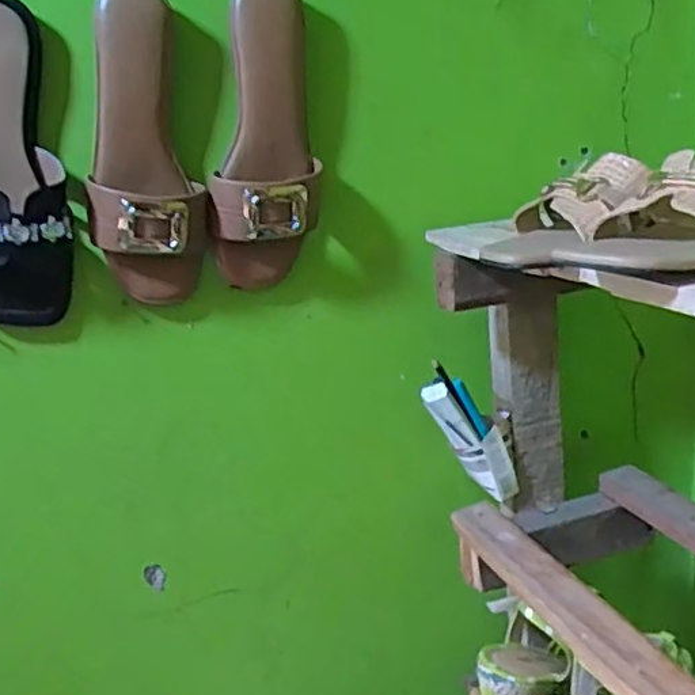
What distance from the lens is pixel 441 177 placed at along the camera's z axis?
0.76 m

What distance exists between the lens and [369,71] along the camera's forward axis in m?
0.72

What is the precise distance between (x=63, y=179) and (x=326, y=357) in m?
0.29

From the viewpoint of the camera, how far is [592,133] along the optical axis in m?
0.80

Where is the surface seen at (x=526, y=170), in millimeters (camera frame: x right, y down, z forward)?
(177, -175, 781)

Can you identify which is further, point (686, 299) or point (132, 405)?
point (132, 405)

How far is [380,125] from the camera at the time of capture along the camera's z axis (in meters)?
0.74

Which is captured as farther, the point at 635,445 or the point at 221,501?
the point at 635,445

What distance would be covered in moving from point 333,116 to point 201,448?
348mm

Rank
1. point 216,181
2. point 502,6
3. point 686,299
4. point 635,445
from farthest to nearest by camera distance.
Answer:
point 635,445 → point 502,6 → point 216,181 → point 686,299

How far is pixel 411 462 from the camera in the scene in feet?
2.74

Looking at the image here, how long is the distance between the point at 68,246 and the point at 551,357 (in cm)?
45.7

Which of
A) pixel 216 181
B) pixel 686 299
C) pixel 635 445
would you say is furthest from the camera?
pixel 635 445

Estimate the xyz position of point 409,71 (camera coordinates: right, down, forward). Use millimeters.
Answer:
(58, -258, 735)

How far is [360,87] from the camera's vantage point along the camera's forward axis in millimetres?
725

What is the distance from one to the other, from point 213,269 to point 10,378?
0.686 ft

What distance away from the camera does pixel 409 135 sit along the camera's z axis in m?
0.75

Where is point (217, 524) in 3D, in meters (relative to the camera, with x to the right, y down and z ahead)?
(-0.131, 0.180, 0.794)

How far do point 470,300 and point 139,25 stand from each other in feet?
1.19

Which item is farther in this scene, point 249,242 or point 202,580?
point 202,580

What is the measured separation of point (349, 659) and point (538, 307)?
42.5 cm

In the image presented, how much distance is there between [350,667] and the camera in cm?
84.4

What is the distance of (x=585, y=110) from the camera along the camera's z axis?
79.0 cm
